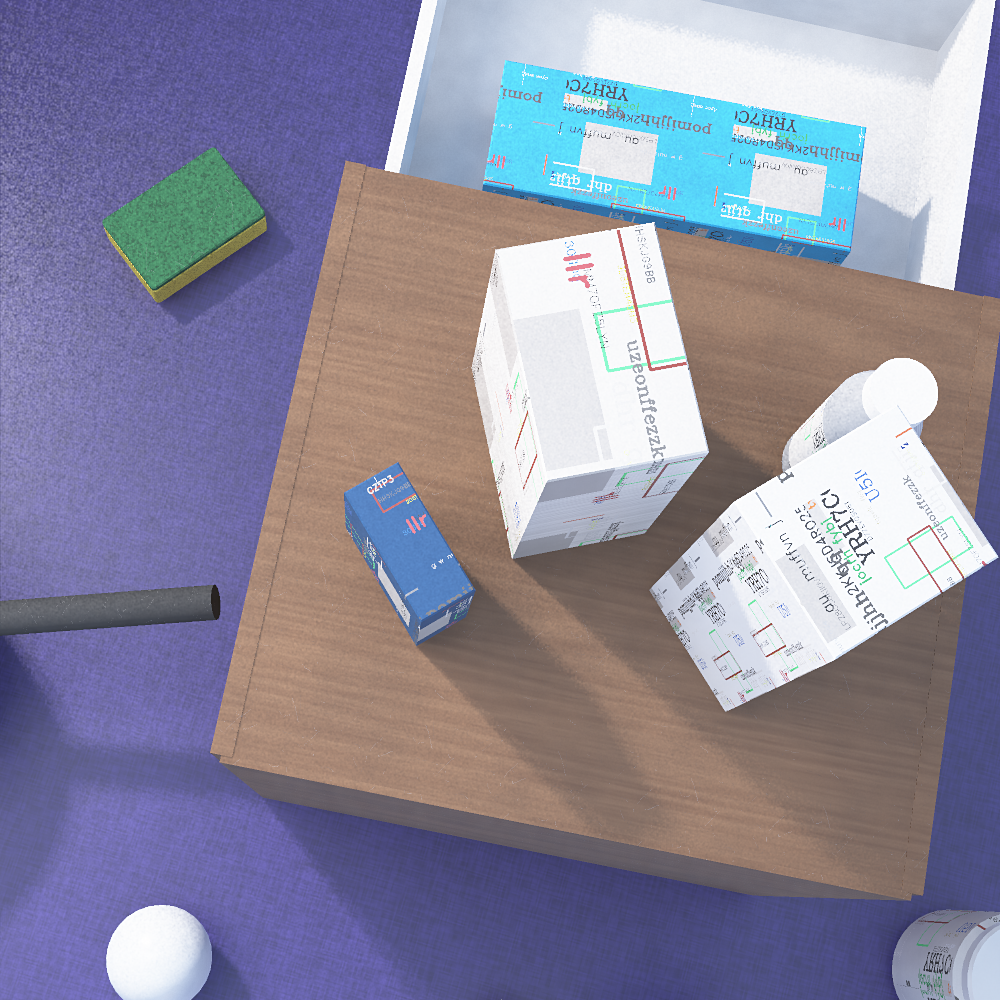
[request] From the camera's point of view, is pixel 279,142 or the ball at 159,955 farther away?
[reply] pixel 279,142
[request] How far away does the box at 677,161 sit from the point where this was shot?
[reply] 97.1 cm
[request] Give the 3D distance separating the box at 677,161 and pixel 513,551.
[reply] 25.4 cm
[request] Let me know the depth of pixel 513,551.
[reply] 86.4 cm
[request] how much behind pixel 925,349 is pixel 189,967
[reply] 19.4 cm
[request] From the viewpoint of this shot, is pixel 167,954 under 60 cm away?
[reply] nope
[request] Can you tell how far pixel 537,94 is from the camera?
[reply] 97.3 cm
